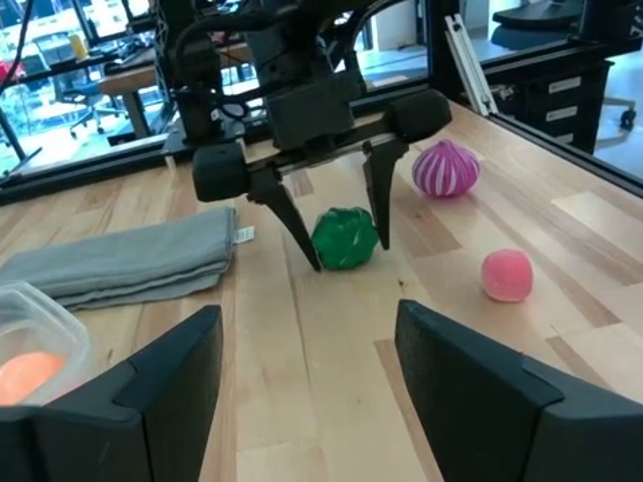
Is the grey cloth located at <156, 262> to the gripper's left or to its right?
[a] left
[b] right
[a] left
